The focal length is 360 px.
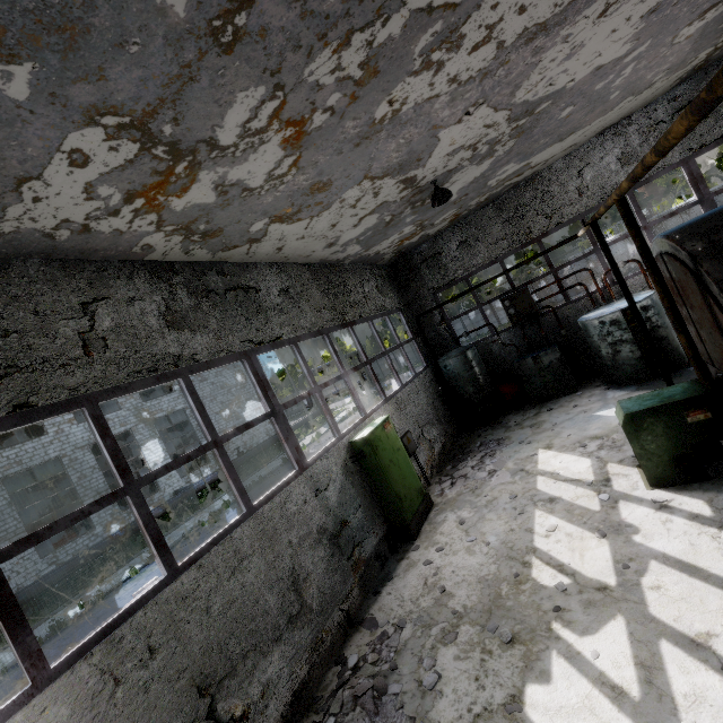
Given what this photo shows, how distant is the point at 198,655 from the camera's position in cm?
424

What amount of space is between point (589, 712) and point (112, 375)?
6.40 meters

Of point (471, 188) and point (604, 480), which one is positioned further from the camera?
point (471, 188)

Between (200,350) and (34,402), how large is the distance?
224 centimetres

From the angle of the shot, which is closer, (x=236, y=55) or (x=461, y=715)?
(x=236, y=55)

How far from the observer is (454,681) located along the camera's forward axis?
4.39 m

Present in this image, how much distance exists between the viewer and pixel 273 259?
8180 mm

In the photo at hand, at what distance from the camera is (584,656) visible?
398 centimetres

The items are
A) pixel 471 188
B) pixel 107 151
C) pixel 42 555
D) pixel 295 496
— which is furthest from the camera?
pixel 42 555

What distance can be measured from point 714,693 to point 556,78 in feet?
27.6

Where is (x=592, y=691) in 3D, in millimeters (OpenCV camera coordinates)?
(2323, 3322, 3635)

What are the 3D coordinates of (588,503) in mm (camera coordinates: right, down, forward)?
(3977, 2489, 6348)

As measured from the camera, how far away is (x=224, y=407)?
33750mm

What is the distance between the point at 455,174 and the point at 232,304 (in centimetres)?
588

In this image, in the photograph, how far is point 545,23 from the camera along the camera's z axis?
4703 millimetres

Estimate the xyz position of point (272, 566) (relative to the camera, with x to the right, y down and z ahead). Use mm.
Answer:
(-1332, 3080, 5430)

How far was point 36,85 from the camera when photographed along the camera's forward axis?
8.80 ft

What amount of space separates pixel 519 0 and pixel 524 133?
4.38 m

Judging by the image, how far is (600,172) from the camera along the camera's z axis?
10875mm

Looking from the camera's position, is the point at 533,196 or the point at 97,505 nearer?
the point at 97,505

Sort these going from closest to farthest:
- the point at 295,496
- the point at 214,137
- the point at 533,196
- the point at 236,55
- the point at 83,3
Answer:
1. the point at 83,3
2. the point at 236,55
3. the point at 214,137
4. the point at 295,496
5. the point at 533,196

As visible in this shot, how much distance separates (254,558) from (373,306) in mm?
8190

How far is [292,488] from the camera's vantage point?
628 centimetres
